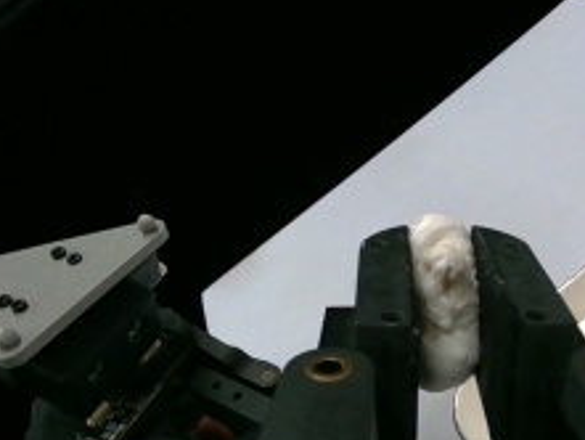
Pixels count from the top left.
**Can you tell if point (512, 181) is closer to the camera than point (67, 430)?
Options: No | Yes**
No

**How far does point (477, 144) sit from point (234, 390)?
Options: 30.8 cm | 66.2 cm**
30.8 cm

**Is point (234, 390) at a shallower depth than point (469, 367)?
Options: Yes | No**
No

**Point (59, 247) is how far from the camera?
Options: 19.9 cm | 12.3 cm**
19.9 cm

